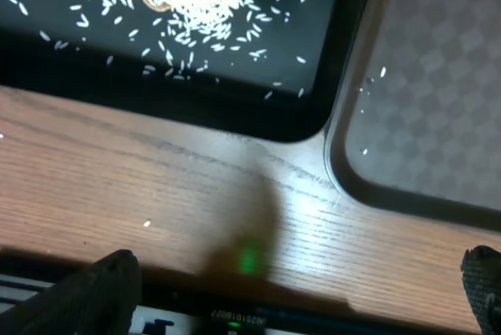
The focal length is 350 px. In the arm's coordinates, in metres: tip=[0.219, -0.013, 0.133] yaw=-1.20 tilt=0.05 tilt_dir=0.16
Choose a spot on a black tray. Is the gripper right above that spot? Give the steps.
Black tray: at (6, 57)
Where the gripper would land: (295, 125)
Gap right in the picture ≈ -0.175 m
Gap up in the picture ≈ 0.035 m
Picture right, in the arm's axes = (cos(yaw), sin(yaw)) = (cos(-1.20), sin(-1.20)) = (0.362, -0.932)
Picture up, in the arm's axes = (-sin(yaw), cos(yaw)) = (0.932, 0.362)
Move = gap right * picture right + gap up * picture up = -0.175 * (0.362, -0.932) + 0.035 * (0.932, 0.362) = (-0.031, 0.176) m
Goal = tip + move = (0.219, -0.013) + (-0.031, 0.176) = (0.188, 0.163) m
Distance to move = sqrt((-0.031)^2 + 0.176^2) = 0.179 m
Lined up (within 0.02 m)? 0.179 >= 0.02, so no
